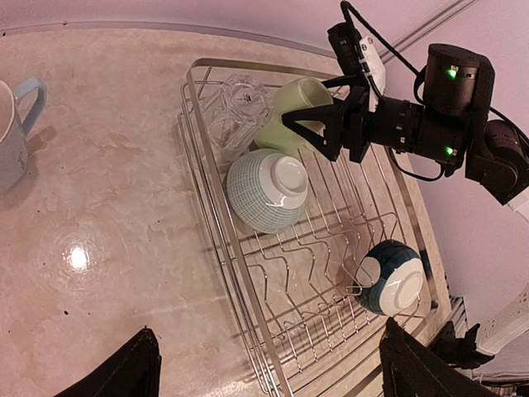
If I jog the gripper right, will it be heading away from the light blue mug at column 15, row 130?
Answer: yep
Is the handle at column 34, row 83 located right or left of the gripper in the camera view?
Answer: left
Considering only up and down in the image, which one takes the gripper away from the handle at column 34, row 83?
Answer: down
